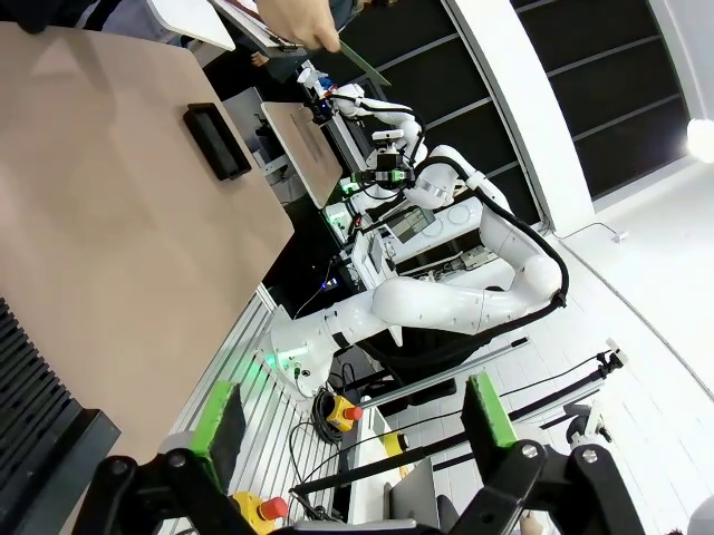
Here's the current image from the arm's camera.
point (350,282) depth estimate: 222.7 centimeters
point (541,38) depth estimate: 374.2 centimeters
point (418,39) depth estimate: 397.8 centimeters
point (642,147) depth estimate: 424.0 centimeters
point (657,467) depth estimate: 172.0 centimeters
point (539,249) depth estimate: 86.6 centimeters
